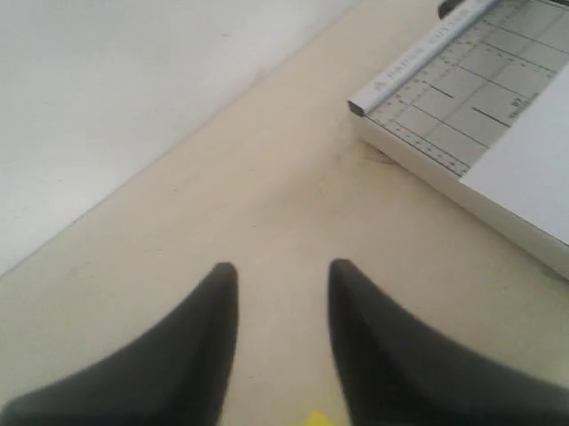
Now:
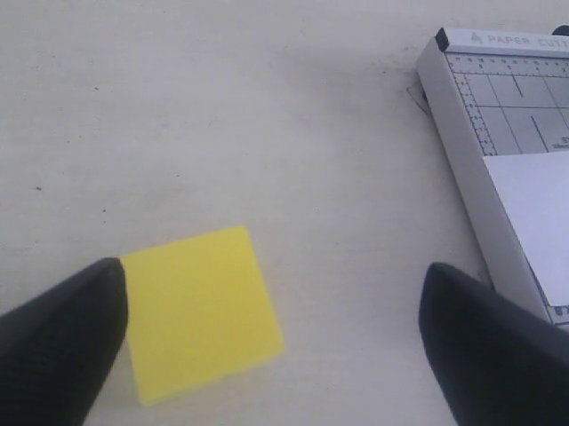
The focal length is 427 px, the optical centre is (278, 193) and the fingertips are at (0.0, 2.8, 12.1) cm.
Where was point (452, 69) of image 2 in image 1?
[381, 124]
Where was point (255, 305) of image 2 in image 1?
out of view
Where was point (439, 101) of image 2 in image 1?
[393, 151]
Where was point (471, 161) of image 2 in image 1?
[456, 187]
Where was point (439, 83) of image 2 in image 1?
[381, 140]
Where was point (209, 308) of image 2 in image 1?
out of view
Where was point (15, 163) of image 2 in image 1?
out of view
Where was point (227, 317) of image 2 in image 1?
out of view
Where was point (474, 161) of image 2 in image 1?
[457, 186]
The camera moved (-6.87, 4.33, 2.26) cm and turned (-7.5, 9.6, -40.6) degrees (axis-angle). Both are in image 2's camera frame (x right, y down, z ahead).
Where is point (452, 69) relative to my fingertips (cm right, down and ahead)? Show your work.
In image 1: (381, 124)
Lens distortion: small
With the camera's turn undone = (381, 124) rotated by (7.5, -9.6, 40.6) degrees = (353, 132)
Shift in x = 353 - 452 = -99 px
Pixels from centre = 353 - 278 = 75 px
Depth = (focal length * move right - pixels from centre * move ahead) / shift = (427 * (-6.87) - 75 * 2.26) / (-99) = (-2933.49 - 169.5) / (-99) = -3102.99 / (-99) = 31.3 cm
Right of the camera ~ 12.6 cm
Down from the camera ~ -9.0 cm
Offset = (right, down, depth) - fingertips = (12.6, -9.0, 31.3) - (0.0, 2.8, 12.1) = (12.6, -11.8, 19.2) cm
Is that point where the fingertips would close? no
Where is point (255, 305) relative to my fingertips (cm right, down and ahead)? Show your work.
In image 1: out of view, so can't triangulate
Depth by eye ~ 18.8 cm
Right of the camera = (x - centre x) * depth / focal length = (255 - 278) * 18.8 / 427 = -1.0 cm
Down from the camera = (y - centre y) * depth / focal length = (305 - 193) * 18.8 / 427 = 4.9 cm
Offset = (right, down, depth) - fingertips = (-1.0, 4.9, 18.8) - (0.0, 2.8, 12.1) = (-1.0, 2.1, 6.7) cm
Is that point where the fingertips would close? no
